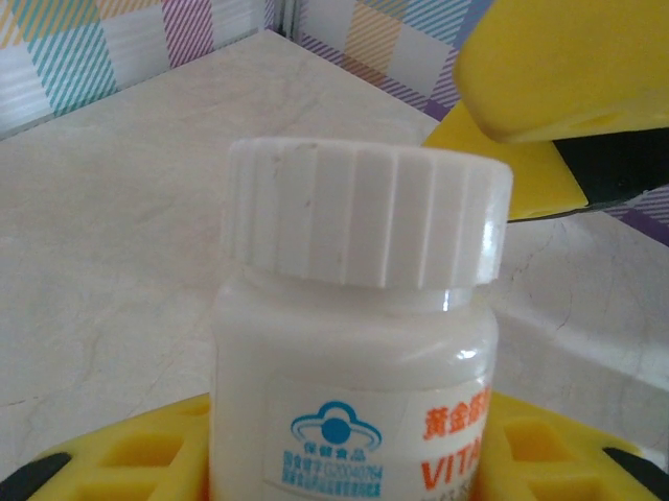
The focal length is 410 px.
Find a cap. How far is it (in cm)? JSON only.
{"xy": [345, 213], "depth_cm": 5.2}
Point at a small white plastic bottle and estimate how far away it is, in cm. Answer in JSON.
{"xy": [356, 338], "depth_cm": 5.4}
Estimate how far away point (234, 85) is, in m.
0.575
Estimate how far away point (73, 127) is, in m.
0.463
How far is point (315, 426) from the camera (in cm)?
5.5
